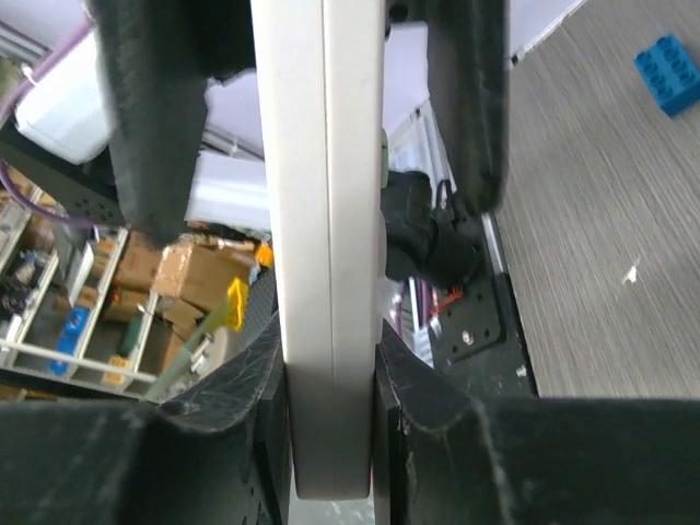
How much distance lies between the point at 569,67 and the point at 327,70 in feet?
1.632

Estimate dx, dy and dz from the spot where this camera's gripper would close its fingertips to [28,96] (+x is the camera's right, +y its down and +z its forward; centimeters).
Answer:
(-21.7, -13.2, 17.2)

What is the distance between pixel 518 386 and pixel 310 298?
1.149 ft

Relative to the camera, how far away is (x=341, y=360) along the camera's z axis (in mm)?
101

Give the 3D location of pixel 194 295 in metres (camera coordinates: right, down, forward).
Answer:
(-0.784, 0.168, 2.363)

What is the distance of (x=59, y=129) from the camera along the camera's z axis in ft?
1.097

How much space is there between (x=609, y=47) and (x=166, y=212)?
19.60 inches

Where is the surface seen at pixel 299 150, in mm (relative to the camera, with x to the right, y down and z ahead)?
(-9, -20, 83)

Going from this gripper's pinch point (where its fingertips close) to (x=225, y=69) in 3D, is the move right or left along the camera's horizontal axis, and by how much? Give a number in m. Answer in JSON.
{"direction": "left", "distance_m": 0.034}

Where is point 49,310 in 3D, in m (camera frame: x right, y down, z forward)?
(-1.651, 0.261, 2.557)

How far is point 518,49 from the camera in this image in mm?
581

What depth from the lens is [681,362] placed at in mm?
307

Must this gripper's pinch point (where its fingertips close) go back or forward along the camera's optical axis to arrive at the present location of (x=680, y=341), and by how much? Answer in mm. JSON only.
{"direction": "forward", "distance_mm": 163}

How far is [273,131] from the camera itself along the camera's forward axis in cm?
8.2

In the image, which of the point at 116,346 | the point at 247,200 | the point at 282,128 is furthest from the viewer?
the point at 116,346

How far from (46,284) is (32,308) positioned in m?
0.145

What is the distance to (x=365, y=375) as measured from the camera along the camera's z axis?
103 millimetres

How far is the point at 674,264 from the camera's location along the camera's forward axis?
0.333 meters

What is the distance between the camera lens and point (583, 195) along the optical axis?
1.366ft

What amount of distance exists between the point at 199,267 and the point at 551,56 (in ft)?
7.097

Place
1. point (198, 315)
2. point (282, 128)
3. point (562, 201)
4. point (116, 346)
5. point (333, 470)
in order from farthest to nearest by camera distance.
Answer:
1. point (116, 346)
2. point (198, 315)
3. point (562, 201)
4. point (333, 470)
5. point (282, 128)

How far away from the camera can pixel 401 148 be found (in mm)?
708

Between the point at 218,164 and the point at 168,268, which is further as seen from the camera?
the point at 168,268

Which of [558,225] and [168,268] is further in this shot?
[168,268]

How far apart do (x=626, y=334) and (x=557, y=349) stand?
0.055 meters

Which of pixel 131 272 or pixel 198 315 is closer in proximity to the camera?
pixel 198 315

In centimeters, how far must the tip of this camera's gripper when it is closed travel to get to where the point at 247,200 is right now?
27.6
